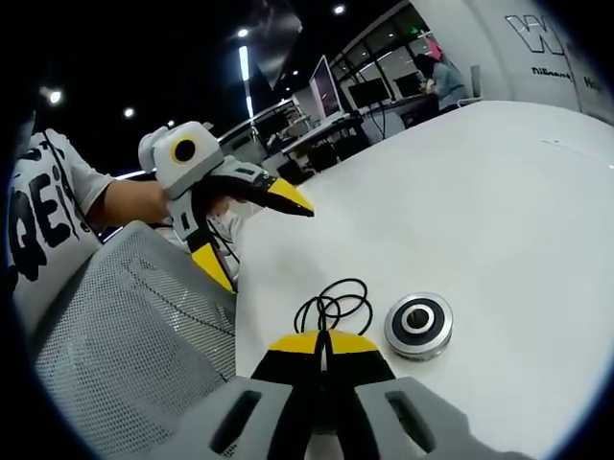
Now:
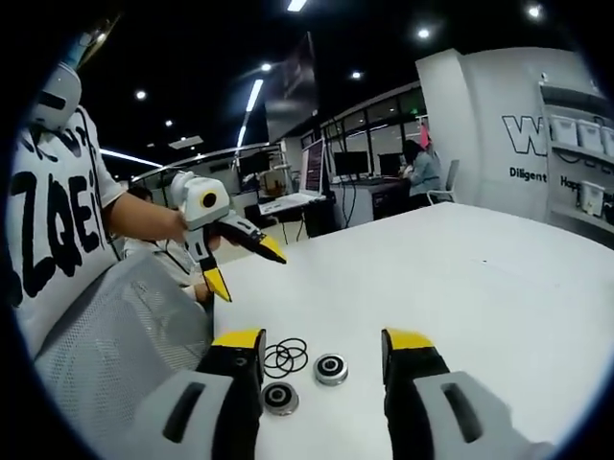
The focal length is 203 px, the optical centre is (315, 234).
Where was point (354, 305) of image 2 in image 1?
[425, 210]
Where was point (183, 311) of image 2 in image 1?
[195, 284]
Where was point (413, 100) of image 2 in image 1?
[410, 19]
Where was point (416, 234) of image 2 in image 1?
[466, 127]
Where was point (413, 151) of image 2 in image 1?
[428, 65]
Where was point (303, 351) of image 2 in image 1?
[363, 299]
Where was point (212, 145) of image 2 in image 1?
[225, 125]
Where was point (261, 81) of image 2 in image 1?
[245, 48]
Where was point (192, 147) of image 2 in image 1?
hidden
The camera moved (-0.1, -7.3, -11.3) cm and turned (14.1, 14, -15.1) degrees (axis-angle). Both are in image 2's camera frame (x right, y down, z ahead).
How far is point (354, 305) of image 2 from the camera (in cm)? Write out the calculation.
In image 1: (425, 210)
Lens distortion: too large to triangulate
Depth by eye ≈ 33.8 cm
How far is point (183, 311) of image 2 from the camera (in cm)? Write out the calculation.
In image 1: (195, 284)
Lens distortion: too large to triangulate
Depth by eye ≈ 27.7 cm
